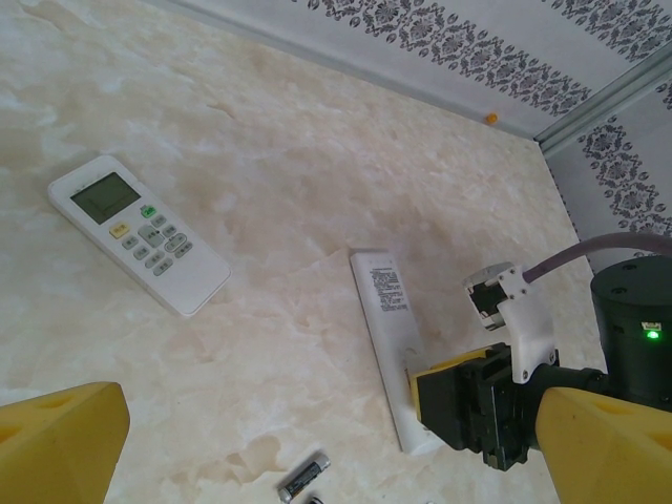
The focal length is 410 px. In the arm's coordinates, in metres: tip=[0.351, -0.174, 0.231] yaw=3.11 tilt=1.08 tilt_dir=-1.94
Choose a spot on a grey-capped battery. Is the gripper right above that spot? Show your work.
Grey-capped battery: pixel (316, 467)
Where the gripper would land: (145, 461)
Offset right in the image ~ 0.116 m
Offset up in the image ~ 0.000 m
Image right, in the arm's axes = (cos(yaw), sin(yaw)) = (cos(3.11), sin(3.11)) = (-1.000, 0.032)
Image up, in the arm's axes = (-sin(yaw), cos(yaw)) = (-0.032, -1.000)
Move = offset right * image right + offset up * image up = 0.116 * (-1.000, 0.032) + 0.000 * (-0.032, -1.000) = (-0.116, 0.004) m
Target = tip + move = (0.351, -0.174) + (-0.116, 0.004) = (0.235, -0.170) m
Length of the move = sqrt((-0.116)**2 + 0.004**2) = 0.116 m
Lined up (within 0.02 m)? 0.116 >= 0.02, so no
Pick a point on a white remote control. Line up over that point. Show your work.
White remote control: pixel (103, 200)
Where the gripper would land: (145, 461)
Offset right in the image ~ -0.067 m
Offset up in the image ~ 0.162 m
Image right, in the arm's axes = (cos(yaw), sin(yaw)) = (cos(3.11), sin(3.11)) = (-1.000, 0.032)
Image up, in the arm's axes = (-sin(yaw), cos(yaw)) = (-0.032, -1.000)
Move = offset right * image right + offset up * image up = -0.067 * (-1.000, 0.032) + 0.162 * (-0.032, -1.000) = (0.062, -0.164) m
Target = tip + move = (0.351, -0.174) + (0.062, -0.164) = (0.413, -0.338) m
Length of the move = sqrt(0.062**2 + (-0.164)**2) = 0.175 m
Lined up already (within 0.02 m)? 0.175 >= 0.02, so no
